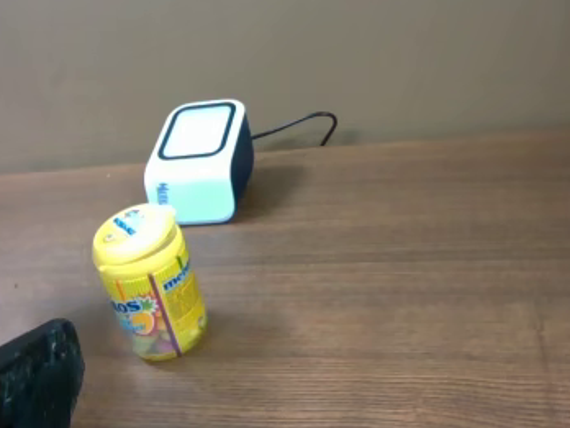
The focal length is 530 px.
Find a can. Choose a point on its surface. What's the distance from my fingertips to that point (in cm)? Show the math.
Where the fingertips would meet: pixel (336, 346), depth ≈ 9.5 cm
Can: pixel (140, 253), depth ≈ 32.7 cm
Ahead = object depth − fingertip depth = 32.7 − 9.5 = 23.2 cm
Right of the fingertips ≈ -12.1 cm
Down from the fingertips ≈ 2.8 cm
Total distance = √(ahead² + right² + down²) = √(23.2² + (-12.1)² + 2.8²) = 26.3 cm
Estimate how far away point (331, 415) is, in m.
0.302
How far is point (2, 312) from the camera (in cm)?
44.2
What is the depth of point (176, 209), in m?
0.518
